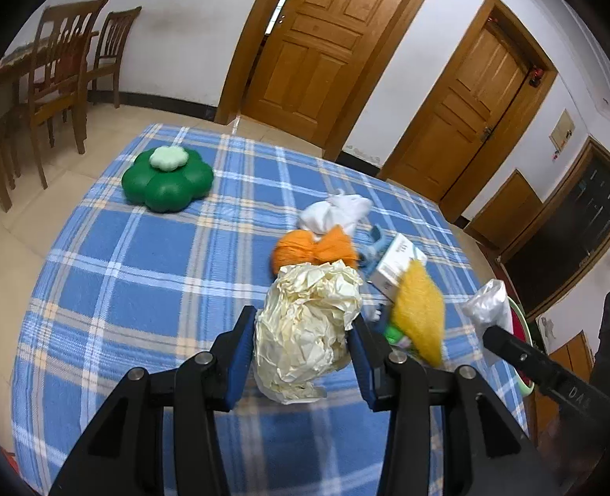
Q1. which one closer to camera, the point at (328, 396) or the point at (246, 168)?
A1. the point at (328, 396)

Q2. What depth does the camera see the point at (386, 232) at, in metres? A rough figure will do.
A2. 0.31 m

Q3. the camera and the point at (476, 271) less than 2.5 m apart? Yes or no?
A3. yes

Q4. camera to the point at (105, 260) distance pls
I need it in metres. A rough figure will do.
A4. 0.14 m

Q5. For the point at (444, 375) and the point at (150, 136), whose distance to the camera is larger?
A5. the point at (150, 136)

